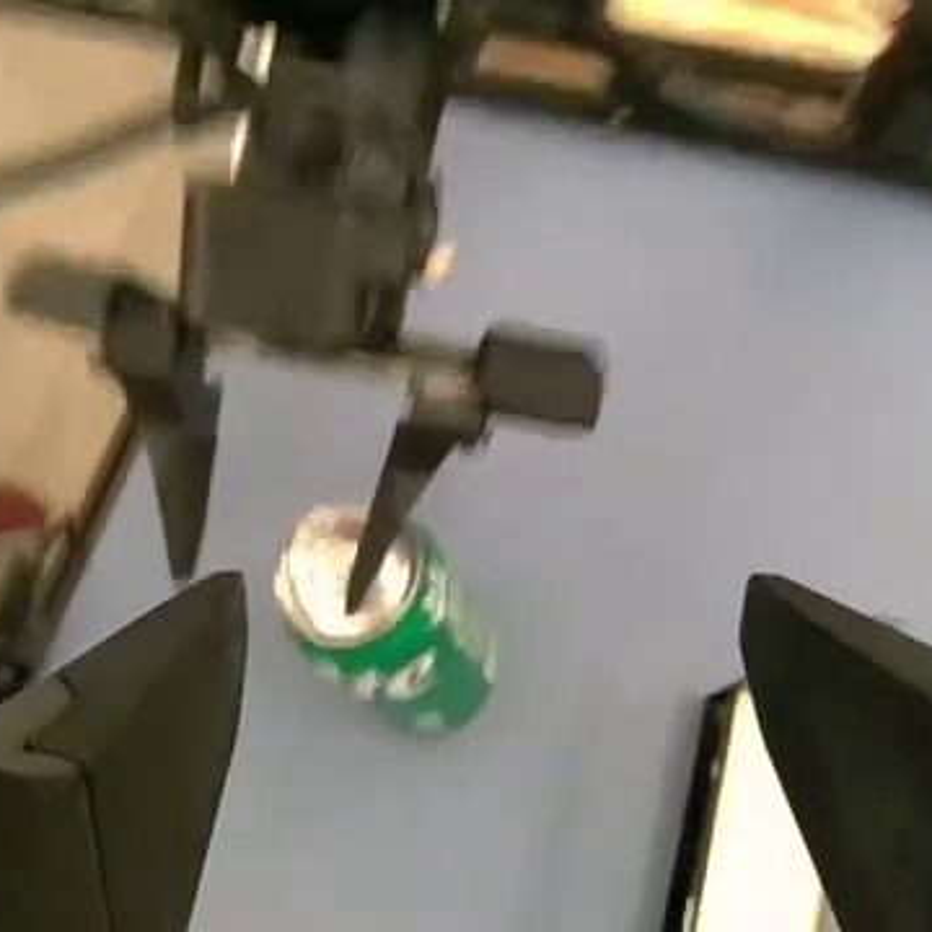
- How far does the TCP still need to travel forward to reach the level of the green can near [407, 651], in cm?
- 15.4 cm
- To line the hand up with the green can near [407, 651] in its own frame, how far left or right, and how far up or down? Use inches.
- Left by 0.7 in, down by 4.1 in
